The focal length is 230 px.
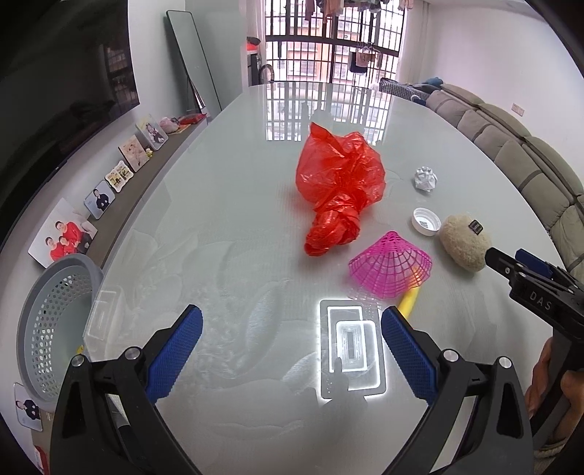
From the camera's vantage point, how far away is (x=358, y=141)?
0.705 feet

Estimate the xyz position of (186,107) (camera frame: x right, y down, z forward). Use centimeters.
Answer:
(-98.3, -127.7, 162.8)

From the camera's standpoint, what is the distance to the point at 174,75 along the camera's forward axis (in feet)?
4.242

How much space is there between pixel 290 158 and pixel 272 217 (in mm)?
140

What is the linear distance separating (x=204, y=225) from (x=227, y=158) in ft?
0.523

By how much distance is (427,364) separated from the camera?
0.061m

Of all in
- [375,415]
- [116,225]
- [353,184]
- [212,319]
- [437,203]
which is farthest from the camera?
[116,225]

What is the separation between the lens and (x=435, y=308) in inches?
6.94

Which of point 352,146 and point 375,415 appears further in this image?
point 352,146

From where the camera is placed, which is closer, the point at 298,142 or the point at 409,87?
the point at 298,142

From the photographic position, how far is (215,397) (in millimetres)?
130

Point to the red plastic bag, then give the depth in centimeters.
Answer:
[337, 186], 21.2 centimeters

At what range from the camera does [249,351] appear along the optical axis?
0.512 ft

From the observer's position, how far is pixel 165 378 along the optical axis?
6.3cm

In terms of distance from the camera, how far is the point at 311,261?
21.2 cm

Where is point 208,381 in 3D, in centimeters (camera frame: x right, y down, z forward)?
(-6.3, 10.3, 13.8)

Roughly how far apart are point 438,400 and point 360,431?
114mm

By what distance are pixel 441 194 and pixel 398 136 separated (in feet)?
0.741
